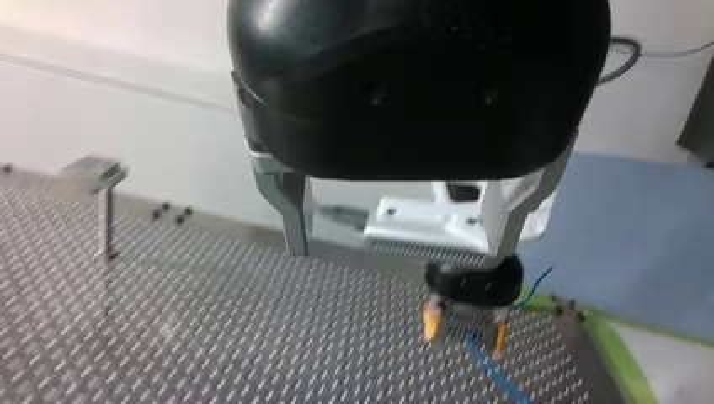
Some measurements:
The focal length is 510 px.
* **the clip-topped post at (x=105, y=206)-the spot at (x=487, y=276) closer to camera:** the spot at (x=487, y=276)
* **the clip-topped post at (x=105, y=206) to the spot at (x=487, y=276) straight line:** 0.38 m
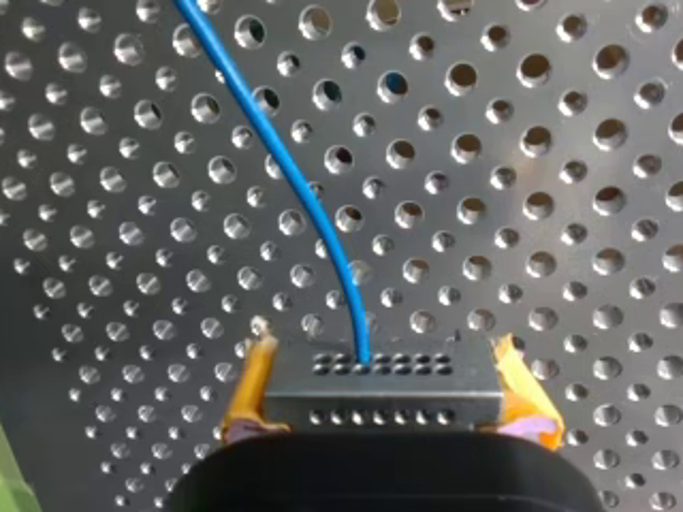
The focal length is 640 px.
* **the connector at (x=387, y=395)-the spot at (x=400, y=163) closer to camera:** the connector at (x=387, y=395)
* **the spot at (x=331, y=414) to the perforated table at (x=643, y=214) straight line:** 0.13 m
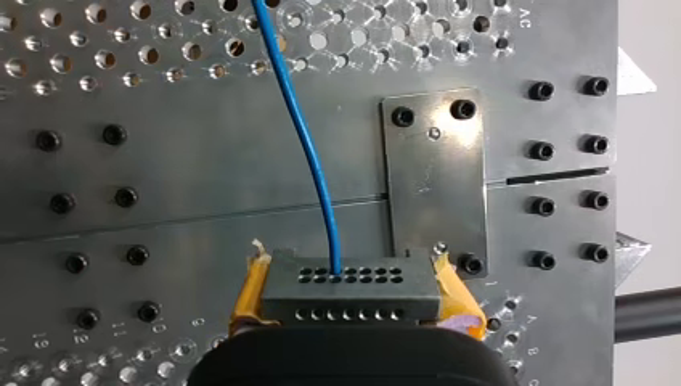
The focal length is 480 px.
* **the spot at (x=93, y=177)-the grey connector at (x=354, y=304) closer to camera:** the grey connector at (x=354, y=304)
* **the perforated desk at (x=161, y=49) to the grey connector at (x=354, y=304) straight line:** 0.17 m
